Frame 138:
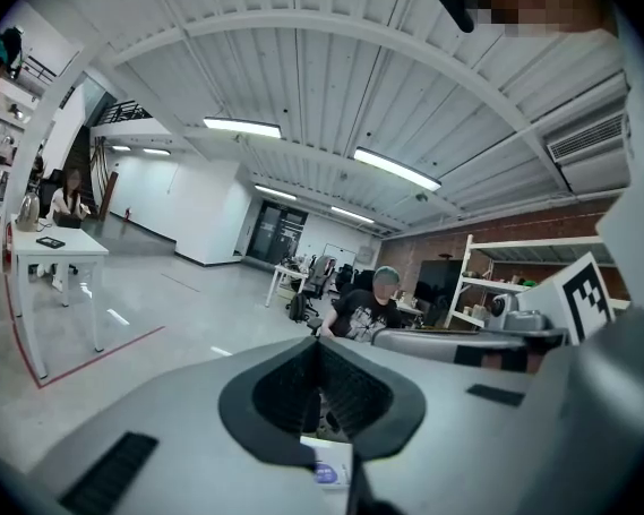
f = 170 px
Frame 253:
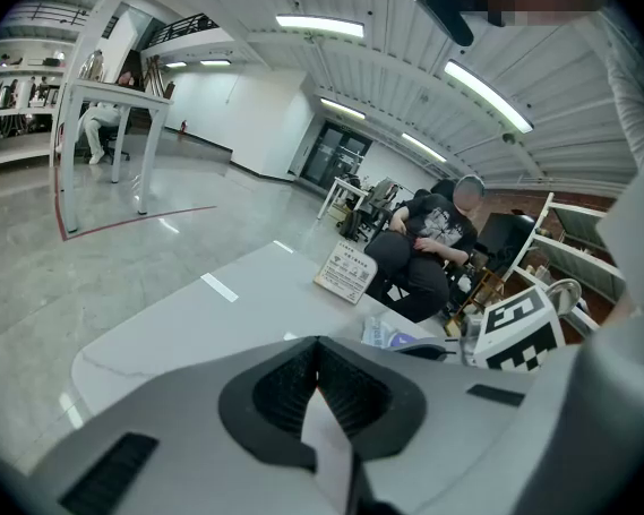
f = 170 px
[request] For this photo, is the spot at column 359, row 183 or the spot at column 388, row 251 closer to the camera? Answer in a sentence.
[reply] Comparing the spot at column 359, row 183 and the spot at column 388, row 251, the smaller distance from the camera belongs to the spot at column 388, row 251.
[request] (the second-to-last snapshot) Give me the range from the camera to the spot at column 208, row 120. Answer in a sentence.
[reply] Relative to the camera, the spot at column 208, row 120 sits at a depth of 5.5 ft.
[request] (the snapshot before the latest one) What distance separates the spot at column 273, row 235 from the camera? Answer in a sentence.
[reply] The spot at column 273, row 235 is at a depth of 15.4 ft.
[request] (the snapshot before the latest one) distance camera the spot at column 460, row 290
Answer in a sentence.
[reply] The spot at column 460, row 290 lies at roughly 5.7 ft from the camera.
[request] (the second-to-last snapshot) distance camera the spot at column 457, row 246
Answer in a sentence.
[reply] Measured from the camera, the spot at column 457, row 246 is 8.7 ft away.
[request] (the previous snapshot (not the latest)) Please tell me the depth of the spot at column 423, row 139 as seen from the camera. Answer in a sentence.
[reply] From the look of it, the spot at column 423, row 139 is 5.5 ft from the camera.
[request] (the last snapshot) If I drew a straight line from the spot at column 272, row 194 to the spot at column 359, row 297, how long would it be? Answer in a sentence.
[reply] The distance of the spot at column 272, row 194 from the spot at column 359, row 297 is about 9.9 ft.
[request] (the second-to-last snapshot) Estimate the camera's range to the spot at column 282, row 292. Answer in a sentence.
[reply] From the lens, the spot at column 282, row 292 is about 12.5 ft away.
